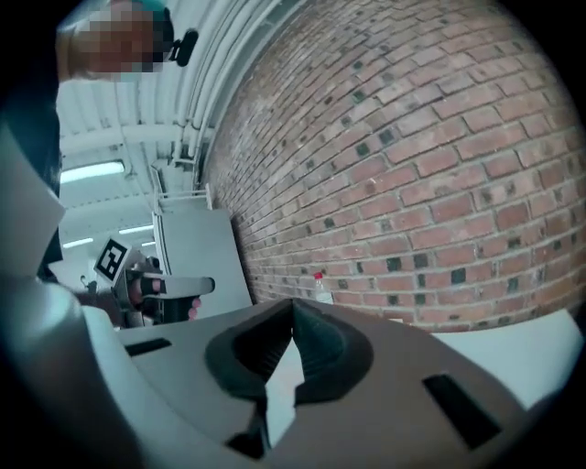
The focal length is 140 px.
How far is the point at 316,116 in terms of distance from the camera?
434 mm

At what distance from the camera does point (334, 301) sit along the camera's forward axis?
52.2 centimetres

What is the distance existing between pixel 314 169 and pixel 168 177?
2365 mm

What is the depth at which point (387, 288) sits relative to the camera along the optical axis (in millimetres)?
366

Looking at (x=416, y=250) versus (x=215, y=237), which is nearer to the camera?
(x=416, y=250)

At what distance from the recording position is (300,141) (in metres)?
0.51

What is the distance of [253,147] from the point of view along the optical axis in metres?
0.77

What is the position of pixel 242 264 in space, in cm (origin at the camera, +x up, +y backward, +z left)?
(-28.6, -118.2, 45.4)

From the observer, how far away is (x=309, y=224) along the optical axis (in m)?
0.56

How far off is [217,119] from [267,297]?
197.7cm

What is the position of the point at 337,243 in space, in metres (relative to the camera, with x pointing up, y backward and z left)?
(-0.039, -0.481, -0.159)

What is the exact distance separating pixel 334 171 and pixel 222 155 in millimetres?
1262

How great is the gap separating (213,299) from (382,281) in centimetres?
100.4

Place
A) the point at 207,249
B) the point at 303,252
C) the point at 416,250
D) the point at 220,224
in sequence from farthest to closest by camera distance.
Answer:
the point at 220,224
the point at 207,249
the point at 303,252
the point at 416,250

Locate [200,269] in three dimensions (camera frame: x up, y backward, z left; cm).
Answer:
(-25.5, -82.6, 62.6)

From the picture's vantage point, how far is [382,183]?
1.113 feet

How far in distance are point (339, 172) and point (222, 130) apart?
1380 millimetres

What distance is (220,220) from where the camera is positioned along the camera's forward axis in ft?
3.21

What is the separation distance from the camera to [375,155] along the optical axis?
333 mm

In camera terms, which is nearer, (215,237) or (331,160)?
(331,160)

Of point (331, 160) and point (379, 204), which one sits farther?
point (331, 160)

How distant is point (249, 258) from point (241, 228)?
247 mm

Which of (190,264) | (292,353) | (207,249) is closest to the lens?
(292,353)
